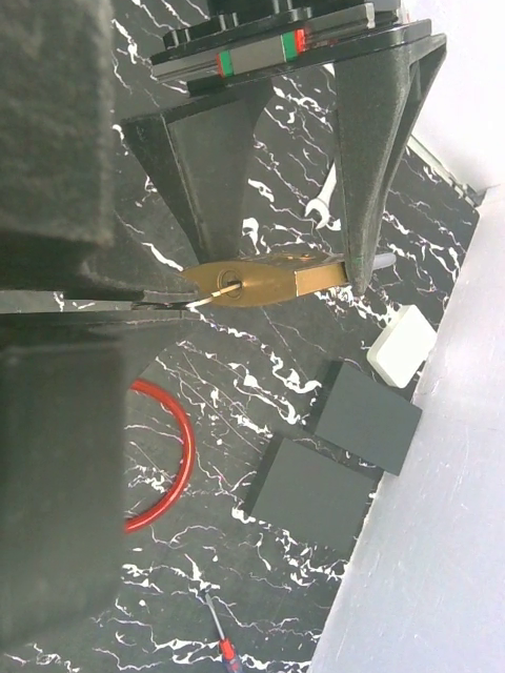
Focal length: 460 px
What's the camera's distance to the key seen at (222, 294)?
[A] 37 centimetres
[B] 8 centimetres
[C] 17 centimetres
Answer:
C
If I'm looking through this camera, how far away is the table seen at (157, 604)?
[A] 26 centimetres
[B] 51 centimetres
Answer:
B
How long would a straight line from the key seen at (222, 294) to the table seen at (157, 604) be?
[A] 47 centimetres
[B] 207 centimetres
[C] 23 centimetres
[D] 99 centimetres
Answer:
A
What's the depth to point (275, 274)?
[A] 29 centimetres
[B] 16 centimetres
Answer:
B
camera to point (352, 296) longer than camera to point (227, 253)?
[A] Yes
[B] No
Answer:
A
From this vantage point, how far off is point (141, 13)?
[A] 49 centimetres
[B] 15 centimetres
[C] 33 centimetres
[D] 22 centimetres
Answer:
A
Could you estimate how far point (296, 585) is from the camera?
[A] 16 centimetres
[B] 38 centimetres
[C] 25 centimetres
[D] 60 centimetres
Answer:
D
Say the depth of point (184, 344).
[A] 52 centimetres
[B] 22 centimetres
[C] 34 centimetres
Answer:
A
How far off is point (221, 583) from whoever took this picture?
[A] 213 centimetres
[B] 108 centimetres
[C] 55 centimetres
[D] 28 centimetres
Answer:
C
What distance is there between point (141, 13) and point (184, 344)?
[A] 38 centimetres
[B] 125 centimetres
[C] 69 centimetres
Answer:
A
